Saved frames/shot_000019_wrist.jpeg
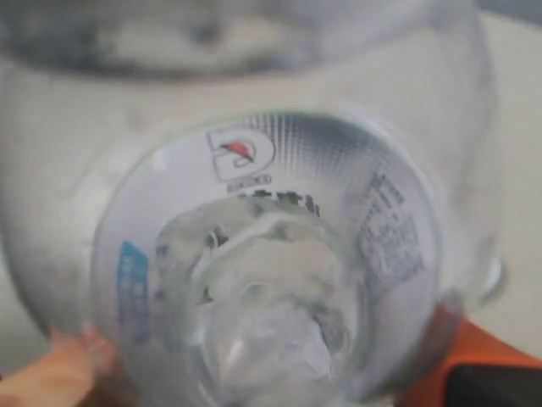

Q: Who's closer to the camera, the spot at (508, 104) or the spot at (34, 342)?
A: The spot at (34, 342).
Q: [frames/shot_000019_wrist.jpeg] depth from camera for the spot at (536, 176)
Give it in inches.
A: 17.1 in.
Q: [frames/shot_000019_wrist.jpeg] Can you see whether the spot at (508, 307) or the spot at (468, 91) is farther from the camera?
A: The spot at (468, 91).
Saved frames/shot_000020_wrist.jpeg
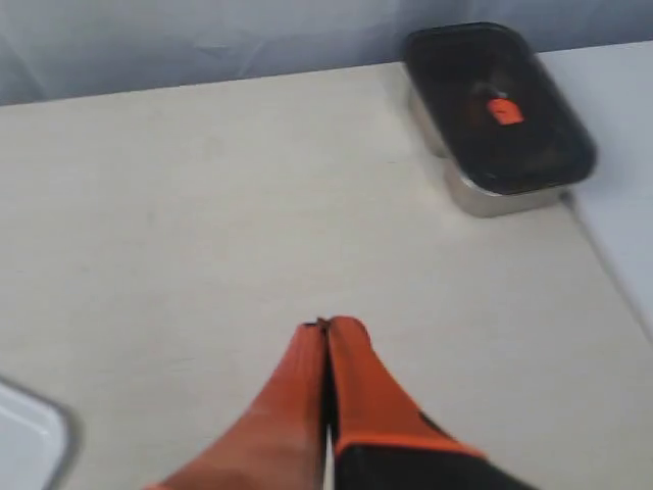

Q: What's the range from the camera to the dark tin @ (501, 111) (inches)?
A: 22.2 in.
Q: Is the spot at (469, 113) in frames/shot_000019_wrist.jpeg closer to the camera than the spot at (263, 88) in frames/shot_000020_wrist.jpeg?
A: Yes.
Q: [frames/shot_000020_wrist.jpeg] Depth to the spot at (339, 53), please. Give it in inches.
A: 27.9 in.
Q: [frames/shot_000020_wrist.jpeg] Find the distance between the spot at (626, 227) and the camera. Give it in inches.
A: 22.0 in.
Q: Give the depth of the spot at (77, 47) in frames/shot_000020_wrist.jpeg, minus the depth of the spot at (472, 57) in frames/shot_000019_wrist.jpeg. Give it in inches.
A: 3.5 in.
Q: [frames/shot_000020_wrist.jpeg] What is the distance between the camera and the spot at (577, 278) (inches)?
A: 20.7 in.
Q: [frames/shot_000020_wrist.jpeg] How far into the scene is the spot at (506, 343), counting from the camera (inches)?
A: 19.0 in.
